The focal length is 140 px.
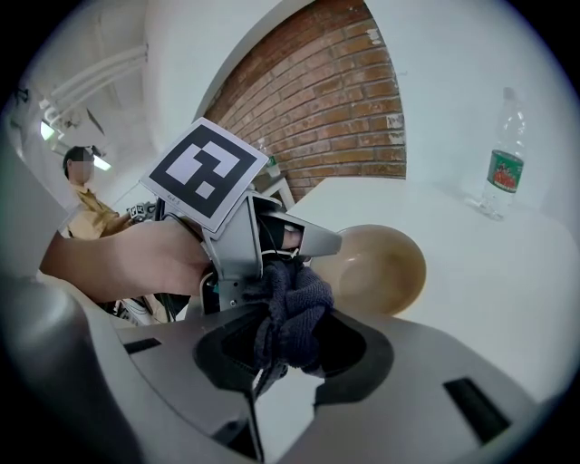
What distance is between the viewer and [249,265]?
0.321ft

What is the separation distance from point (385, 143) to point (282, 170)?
58.5 cm

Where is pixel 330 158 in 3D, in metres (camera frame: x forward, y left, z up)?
(0.573, -0.171, 0.337)

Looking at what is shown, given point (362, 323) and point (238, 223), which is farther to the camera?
point (238, 223)

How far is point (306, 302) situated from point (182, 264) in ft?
0.367

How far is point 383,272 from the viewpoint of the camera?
14.0 centimetres

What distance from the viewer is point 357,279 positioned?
5.95 inches

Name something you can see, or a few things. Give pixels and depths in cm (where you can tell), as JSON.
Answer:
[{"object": "bunched dark cloth", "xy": [293, 308], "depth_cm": 6.7}, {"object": "clear bottle", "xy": [501, 167]}]

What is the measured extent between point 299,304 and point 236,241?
61 millimetres

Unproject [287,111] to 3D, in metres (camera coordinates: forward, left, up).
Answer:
(0.521, 0.026, 0.562)

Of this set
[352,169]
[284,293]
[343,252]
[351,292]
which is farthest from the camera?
[352,169]

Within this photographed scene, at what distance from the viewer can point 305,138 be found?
57.3 centimetres

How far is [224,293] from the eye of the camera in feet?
0.345

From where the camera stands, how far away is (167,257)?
0.317ft

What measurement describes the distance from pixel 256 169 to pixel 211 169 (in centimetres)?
3.5

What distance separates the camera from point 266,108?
0.559m

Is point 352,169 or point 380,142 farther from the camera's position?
point 352,169

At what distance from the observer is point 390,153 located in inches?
15.87
